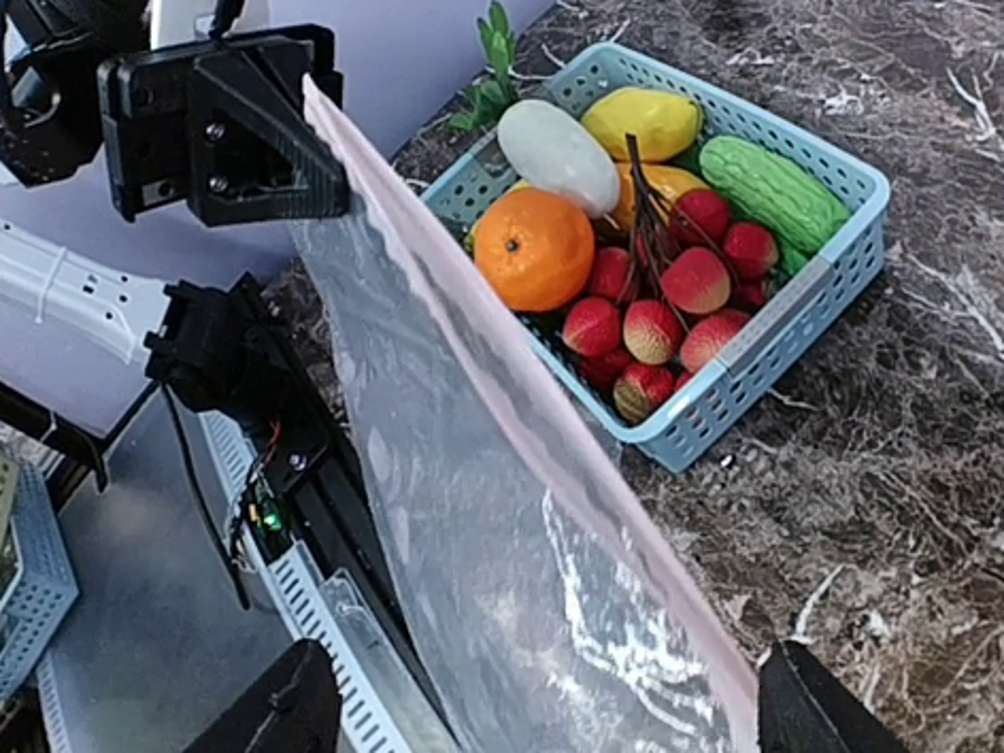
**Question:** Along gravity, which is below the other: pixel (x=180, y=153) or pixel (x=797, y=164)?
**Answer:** Pixel (x=797, y=164) is lower.

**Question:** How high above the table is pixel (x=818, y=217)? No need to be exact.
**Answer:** Its height is 6 centimetres.

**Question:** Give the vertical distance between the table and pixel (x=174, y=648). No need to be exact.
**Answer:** Its height is 0 centimetres.

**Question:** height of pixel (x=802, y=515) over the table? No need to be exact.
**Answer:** It's 0 centimetres up.

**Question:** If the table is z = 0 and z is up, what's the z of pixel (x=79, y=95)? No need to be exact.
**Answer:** It's 34 centimetres up.

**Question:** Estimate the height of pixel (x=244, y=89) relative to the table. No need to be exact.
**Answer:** It's 32 centimetres up.

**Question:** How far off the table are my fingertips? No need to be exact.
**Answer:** The tips are 31 centimetres up.

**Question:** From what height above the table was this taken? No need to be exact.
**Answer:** It's 40 centimetres up.

